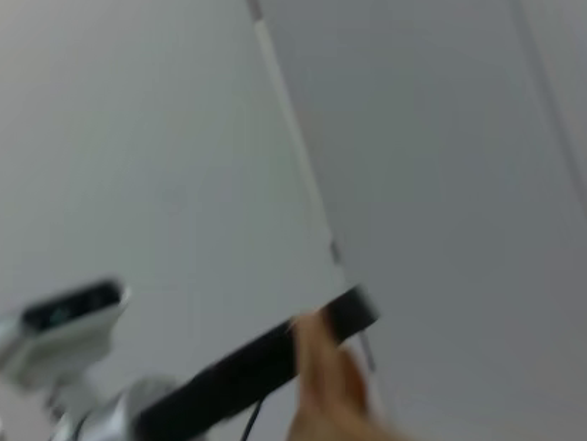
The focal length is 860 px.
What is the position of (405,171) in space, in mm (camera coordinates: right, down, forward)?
(114, -50, 885)

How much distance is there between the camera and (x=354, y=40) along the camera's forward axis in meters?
0.90

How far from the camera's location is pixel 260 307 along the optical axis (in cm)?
95.9

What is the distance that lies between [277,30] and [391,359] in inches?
15.06

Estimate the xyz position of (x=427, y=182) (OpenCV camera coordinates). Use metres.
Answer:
(0.134, -0.038, 0.872)

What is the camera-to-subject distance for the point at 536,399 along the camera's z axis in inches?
33.37

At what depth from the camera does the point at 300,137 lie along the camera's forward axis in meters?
0.97

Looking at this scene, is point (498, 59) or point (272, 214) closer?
point (498, 59)

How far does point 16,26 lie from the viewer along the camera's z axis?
894 mm

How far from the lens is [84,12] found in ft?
3.04

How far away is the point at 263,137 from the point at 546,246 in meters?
0.34

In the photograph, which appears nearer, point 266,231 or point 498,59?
point 498,59

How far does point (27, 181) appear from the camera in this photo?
2.878 ft

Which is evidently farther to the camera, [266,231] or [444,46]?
[266,231]

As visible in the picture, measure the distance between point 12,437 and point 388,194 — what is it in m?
0.45

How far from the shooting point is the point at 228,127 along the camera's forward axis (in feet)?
3.19

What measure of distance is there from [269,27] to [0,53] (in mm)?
297

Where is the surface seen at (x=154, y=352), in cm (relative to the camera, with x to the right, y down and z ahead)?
(-14.7, 13.9, 90.7)

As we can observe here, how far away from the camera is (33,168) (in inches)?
34.70

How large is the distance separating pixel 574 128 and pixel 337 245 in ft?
0.97

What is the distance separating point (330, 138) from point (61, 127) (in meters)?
0.29
